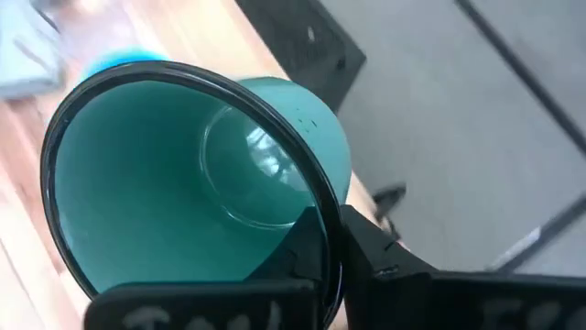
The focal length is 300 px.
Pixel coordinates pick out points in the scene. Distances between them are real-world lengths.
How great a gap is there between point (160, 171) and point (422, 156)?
54.89 inches

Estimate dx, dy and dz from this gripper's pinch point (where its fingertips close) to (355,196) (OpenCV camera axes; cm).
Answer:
(5.8, 1.4, 22.0)

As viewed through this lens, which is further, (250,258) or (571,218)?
(571,218)

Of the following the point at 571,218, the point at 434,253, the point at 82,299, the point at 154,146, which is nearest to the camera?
the point at 154,146

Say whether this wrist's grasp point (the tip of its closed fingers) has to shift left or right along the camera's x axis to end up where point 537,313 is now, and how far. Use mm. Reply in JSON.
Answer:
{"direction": "right", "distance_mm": 19}

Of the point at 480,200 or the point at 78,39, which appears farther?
the point at 480,200

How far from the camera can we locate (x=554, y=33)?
1.613m

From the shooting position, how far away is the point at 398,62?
1480 mm

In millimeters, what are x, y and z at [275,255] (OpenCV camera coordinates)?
(-4, 20, 69)

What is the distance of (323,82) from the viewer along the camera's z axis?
30.48 inches

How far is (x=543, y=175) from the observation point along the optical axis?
1419 mm

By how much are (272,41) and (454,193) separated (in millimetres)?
1074

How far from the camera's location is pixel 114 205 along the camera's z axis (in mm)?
131

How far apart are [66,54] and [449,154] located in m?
1.431

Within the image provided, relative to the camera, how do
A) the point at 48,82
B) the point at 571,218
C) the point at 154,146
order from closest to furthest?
the point at 154,146, the point at 48,82, the point at 571,218

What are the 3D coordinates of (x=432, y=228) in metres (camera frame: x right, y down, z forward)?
(0.609, 0.272, 1.304)

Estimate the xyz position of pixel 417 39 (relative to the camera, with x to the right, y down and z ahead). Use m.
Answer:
(0.638, -0.652, 1.524)

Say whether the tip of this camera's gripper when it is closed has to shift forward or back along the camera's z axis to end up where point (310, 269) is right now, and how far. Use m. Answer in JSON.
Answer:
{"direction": "back", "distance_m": 0.045}

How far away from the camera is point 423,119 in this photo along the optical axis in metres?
1.420

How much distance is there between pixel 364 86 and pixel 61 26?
47.17 inches

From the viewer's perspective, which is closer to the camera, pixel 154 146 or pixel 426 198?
pixel 154 146

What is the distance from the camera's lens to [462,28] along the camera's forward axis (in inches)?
61.79

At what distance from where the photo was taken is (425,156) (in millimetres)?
1377

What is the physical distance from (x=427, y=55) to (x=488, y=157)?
0.585 metres

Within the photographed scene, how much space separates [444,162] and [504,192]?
12.31 inches

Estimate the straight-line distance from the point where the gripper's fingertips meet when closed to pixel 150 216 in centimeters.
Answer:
8.6

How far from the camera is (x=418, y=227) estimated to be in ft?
4.261
